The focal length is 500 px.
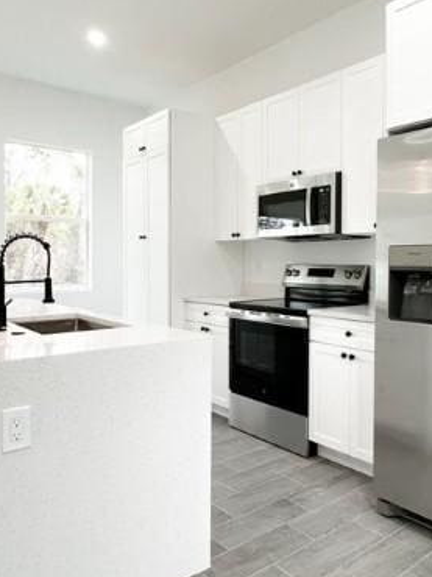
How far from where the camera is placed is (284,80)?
430 cm

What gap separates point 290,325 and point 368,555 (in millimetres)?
1438

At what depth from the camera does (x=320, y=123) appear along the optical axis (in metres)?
3.44

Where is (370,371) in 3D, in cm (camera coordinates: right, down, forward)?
(87, 46, 279)

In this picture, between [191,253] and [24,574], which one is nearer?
[24,574]

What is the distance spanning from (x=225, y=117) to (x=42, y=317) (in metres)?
2.49

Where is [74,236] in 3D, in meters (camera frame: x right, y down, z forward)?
(-1.66, -0.63, 6.05)

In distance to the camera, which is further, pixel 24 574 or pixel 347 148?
pixel 347 148

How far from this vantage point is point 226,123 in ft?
14.3

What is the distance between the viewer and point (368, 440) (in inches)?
111

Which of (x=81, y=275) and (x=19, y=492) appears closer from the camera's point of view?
(x=19, y=492)

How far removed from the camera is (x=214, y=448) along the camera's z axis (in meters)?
3.45

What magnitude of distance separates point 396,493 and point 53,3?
3978 millimetres

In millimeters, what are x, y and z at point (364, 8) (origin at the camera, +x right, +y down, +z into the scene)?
(1091, -2056, 3559)

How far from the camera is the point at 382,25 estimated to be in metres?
3.41

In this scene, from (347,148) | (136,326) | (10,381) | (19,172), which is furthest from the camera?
(19,172)

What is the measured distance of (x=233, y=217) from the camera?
4.29 m

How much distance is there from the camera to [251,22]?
3.97m

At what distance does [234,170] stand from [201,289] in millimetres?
1069

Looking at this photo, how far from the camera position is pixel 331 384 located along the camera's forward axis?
9.96ft

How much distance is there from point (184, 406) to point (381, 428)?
1088 mm

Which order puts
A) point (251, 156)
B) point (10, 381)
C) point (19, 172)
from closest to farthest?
point (10, 381)
point (251, 156)
point (19, 172)

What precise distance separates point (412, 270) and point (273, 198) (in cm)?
170
